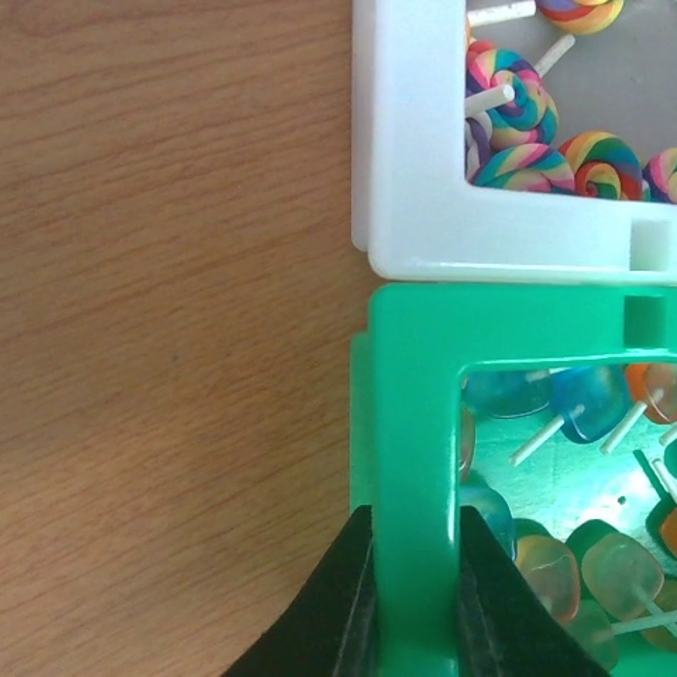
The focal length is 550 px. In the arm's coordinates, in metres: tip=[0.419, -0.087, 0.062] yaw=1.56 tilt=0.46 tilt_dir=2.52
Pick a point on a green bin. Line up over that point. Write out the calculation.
Green bin: pixel (406, 425)
Where the gripper would land: (417, 540)
Gap right in the image ≈ -0.008 m
Gap up in the image ≈ 0.026 m
Image right, in the arm's axes = (cos(yaw), sin(yaw)) = (cos(1.56), sin(1.56)) = (0.011, 1.000)
Image up, in the arm's axes = (-sin(yaw), cos(yaw)) = (-1.000, 0.011)
Move = gap right × image right + gap up × image up = -0.008 × (0.011, 1.000) + 0.026 × (-1.000, 0.011) = (-0.026, -0.008) m
Target = tip + move = (0.419, -0.087) + (-0.026, -0.008) = (0.393, -0.095) m
Length of the move = √((-0.026)² + (-0.008)²) = 0.027 m
Lined up already (within 0.02 m)? 0.027 ≥ 0.02, so no
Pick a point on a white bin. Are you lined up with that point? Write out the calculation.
White bin: pixel (406, 141)
Where the gripper would land: (417, 540)
Gap right in the image ≈ -0.008 m
Gap up in the image ≈ 0.061 m
Image right, in the arm's axes = (cos(yaw), sin(yaw)) = (cos(1.56), sin(1.56)) = (0.011, 1.000)
Image up, in the arm's axes = (-sin(yaw), cos(yaw)) = (-1.000, 0.011)
Move = gap right × image right + gap up × image up = -0.008 × (0.011, 1.000) + 0.061 × (-1.000, 0.011) = (-0.061, -0.007) m
Target = tip + move = (0.419, -0.087) + (-0.061, -0.007) = (0.358, -0.094) m
Length of the move = √((-0.061)² + (-0.007)²) = 0.061 m
Lined up (within 0.02 m)? 0.061 ≥ 0.02, so no
